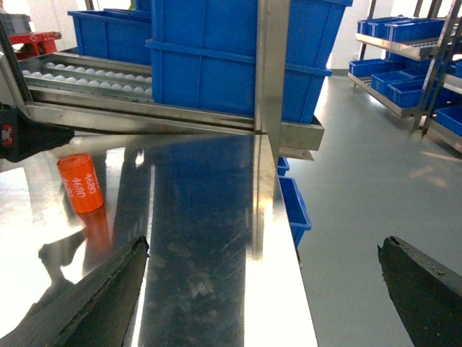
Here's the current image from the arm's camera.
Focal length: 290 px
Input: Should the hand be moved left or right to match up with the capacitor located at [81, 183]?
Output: left
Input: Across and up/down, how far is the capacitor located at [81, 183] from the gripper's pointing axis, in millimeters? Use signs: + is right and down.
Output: (-245, 150)
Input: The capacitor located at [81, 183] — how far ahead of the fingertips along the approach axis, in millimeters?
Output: 288
